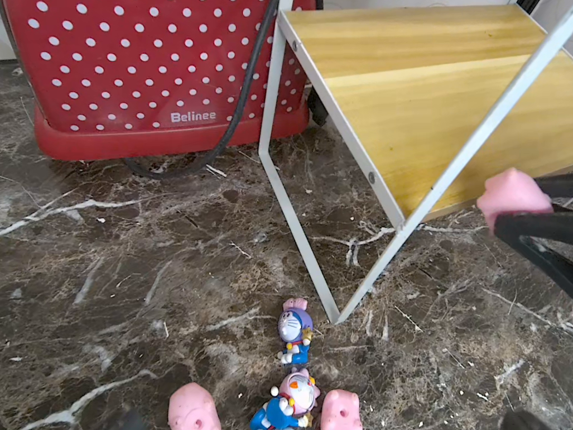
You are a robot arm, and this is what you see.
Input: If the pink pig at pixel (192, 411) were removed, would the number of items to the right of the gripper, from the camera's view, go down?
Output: no
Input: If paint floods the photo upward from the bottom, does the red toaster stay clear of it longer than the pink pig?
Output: yes
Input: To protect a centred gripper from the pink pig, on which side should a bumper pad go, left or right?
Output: left
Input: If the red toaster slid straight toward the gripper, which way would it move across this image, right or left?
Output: right
